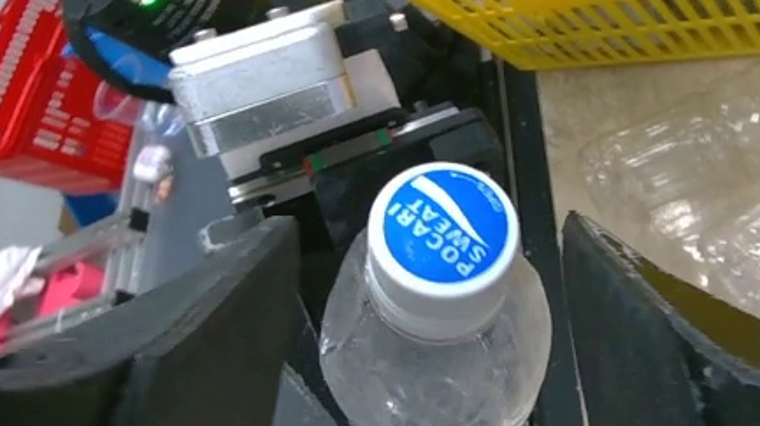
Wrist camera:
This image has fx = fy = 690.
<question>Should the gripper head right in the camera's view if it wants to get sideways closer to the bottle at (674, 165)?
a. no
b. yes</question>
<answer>b</answer>
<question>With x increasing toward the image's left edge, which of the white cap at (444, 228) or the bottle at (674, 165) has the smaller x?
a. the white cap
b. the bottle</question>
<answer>b</answer>
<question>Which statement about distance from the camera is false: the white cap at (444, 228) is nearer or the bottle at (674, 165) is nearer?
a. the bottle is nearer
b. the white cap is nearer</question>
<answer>a</answer>
